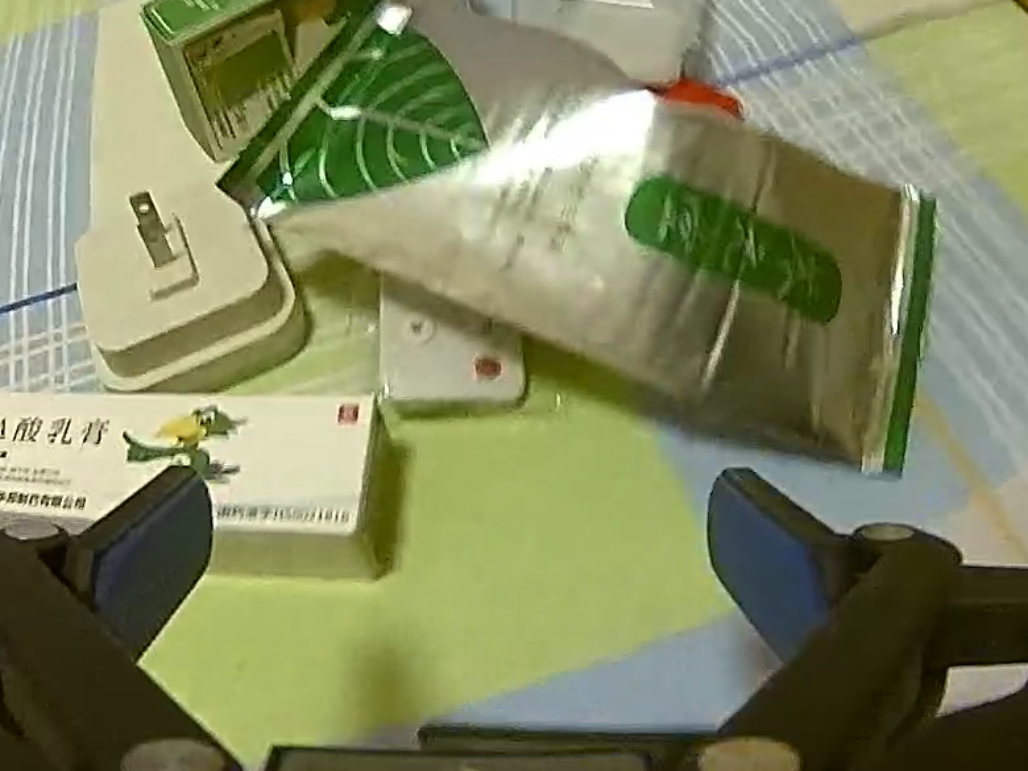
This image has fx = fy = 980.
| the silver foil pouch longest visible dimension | 19.1 centimetres |
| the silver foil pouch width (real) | 6.7 centimetres |
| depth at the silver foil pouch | 24.9 centimetres |
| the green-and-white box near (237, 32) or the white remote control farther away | the green-and-white box |
